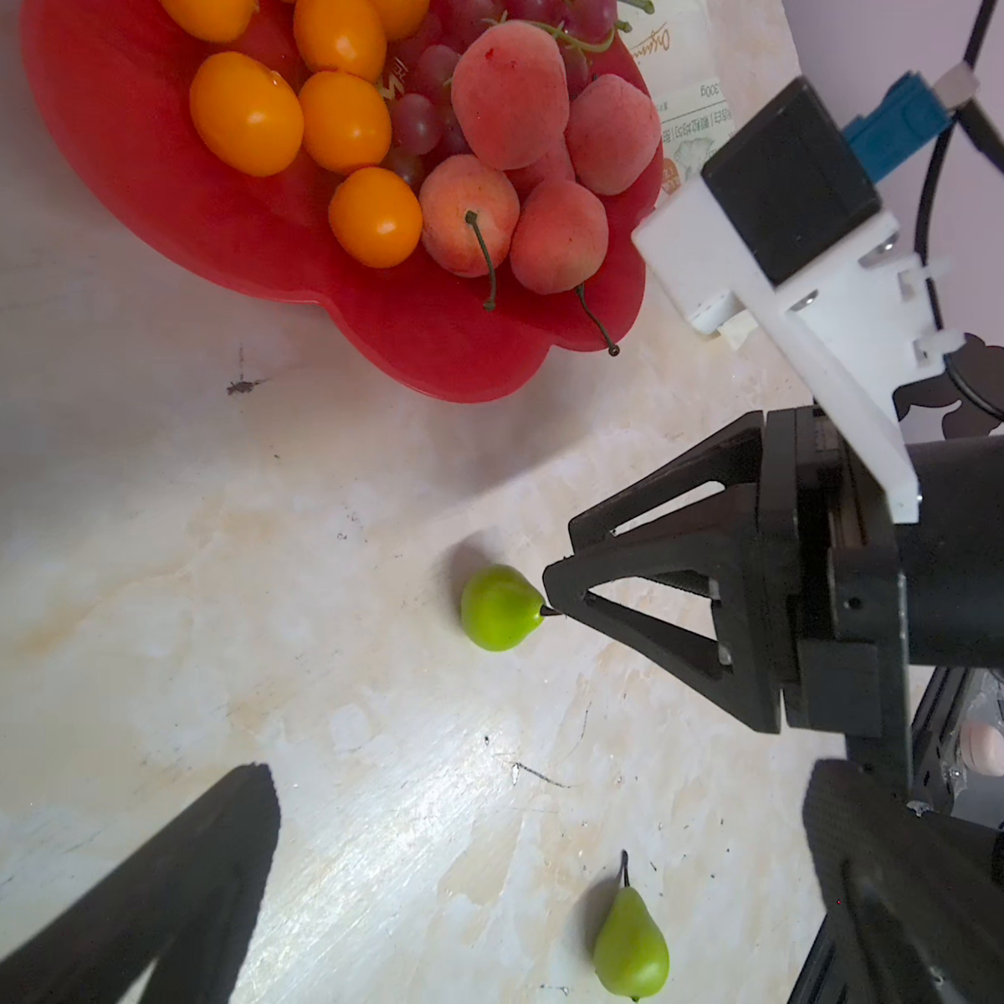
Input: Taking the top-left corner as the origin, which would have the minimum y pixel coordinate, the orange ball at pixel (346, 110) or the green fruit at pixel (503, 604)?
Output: The orange ball.
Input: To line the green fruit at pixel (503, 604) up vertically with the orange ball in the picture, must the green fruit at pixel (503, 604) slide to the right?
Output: No.
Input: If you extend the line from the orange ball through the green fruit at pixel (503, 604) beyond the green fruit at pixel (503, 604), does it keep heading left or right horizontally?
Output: Right.
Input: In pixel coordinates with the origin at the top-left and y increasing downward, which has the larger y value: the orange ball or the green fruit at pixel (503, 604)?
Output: The green fruit.
